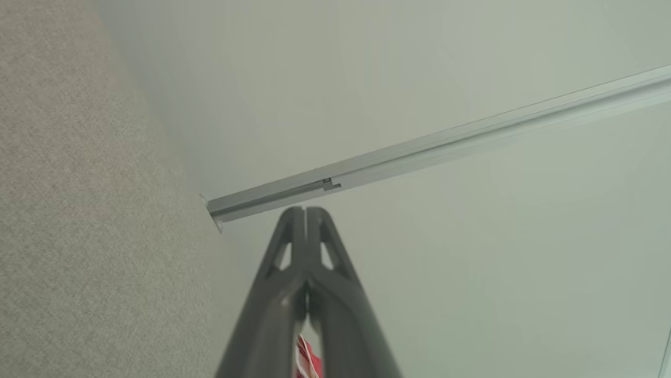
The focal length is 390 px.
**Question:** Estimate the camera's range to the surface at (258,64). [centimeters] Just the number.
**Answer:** 63.8

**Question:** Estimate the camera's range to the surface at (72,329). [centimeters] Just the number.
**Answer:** 19.1

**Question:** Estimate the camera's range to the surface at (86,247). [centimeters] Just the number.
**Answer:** 21.8

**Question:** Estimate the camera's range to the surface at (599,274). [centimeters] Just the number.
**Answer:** 96.5

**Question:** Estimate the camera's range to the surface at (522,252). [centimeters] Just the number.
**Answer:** 91.3

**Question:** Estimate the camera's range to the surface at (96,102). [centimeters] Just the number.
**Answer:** 27.6

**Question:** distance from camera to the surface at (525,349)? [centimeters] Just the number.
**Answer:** 109.3

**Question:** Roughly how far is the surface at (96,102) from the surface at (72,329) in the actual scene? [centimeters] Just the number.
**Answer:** 16.7

